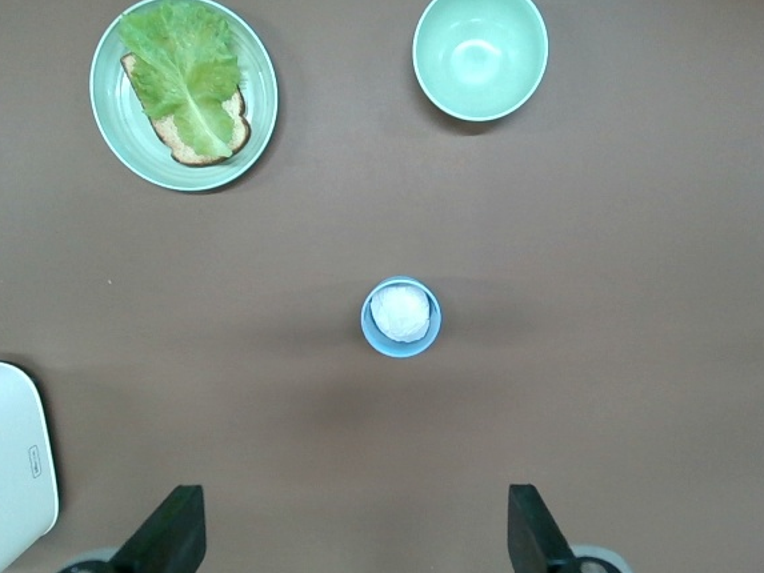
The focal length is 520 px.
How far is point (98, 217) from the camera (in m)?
0.594
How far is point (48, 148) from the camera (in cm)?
58.0
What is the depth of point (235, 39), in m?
0.547
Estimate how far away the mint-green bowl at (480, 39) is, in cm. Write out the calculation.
Physical size ≈ 13.5 cm
Edges: (412, 49), (547, 49)
Apparent size = 547 − 412 = 135 px
Depth = focal length × physical size ÷ apparent size = 520 × 13.5 ÷ 135 = 52.0 cm
